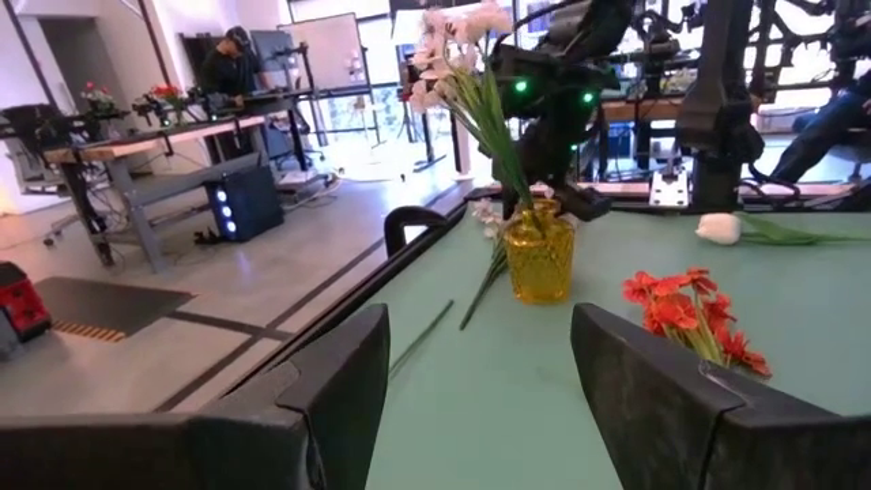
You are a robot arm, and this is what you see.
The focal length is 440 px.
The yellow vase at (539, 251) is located 35 centimeters from the end effector's fingertips.
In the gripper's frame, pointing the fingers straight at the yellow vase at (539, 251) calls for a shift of 9 centimeters right and 10 centimeters down.
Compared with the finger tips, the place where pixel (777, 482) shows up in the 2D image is lower.
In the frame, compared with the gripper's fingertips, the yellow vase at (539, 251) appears higher.
